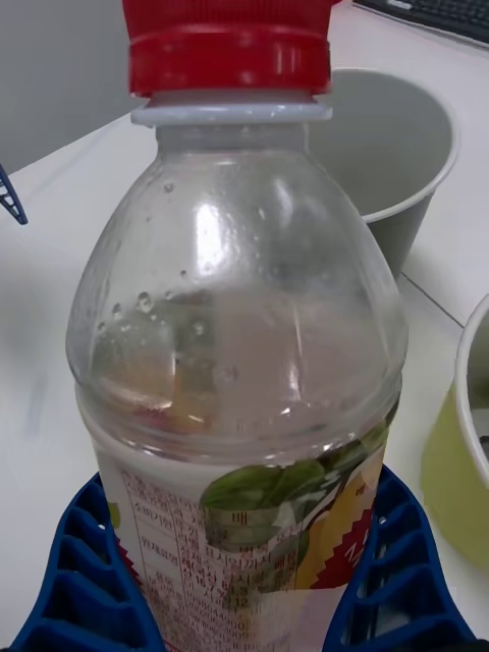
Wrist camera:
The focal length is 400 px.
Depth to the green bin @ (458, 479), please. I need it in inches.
roughly 9.2 inches
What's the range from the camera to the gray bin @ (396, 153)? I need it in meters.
roughly 0.402 meters
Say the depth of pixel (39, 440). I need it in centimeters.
roughly 47.1 centimeters
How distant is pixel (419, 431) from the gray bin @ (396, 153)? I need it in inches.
roughly 11.3 inches
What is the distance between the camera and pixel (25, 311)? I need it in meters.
roughly 0.580 meters
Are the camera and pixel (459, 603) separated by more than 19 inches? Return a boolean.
false
